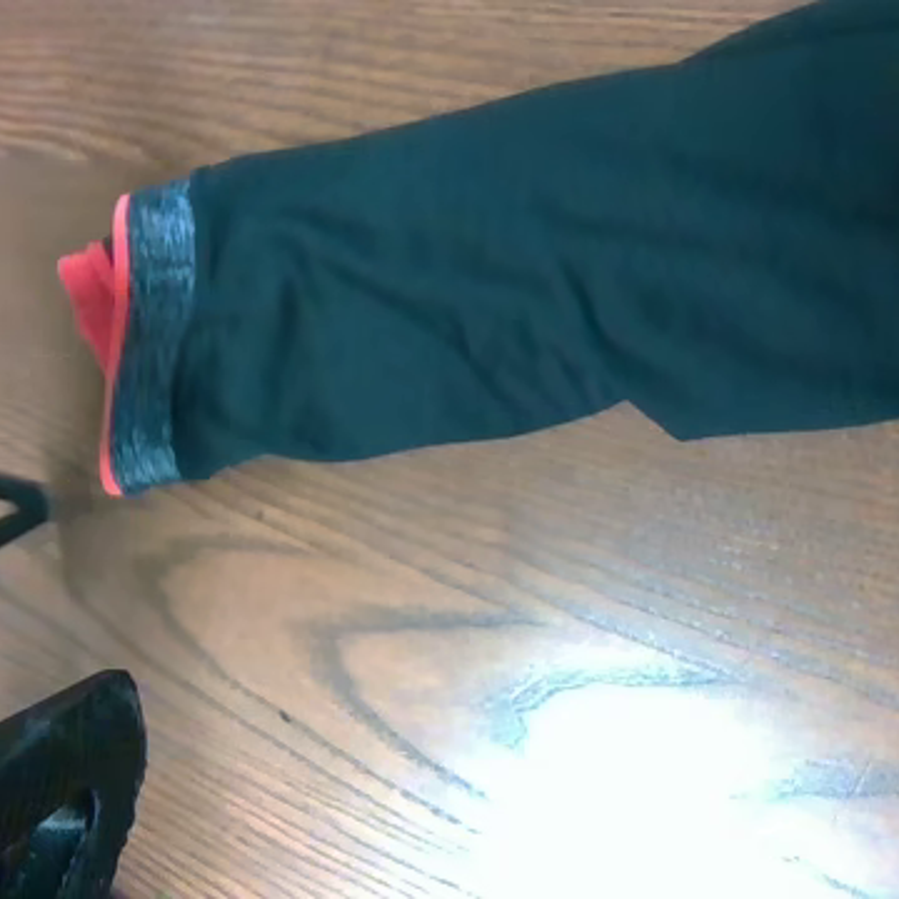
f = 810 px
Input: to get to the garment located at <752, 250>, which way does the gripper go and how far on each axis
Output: Right by 0.082 meters / up by 0.008 meters / forward by 0.255 meters
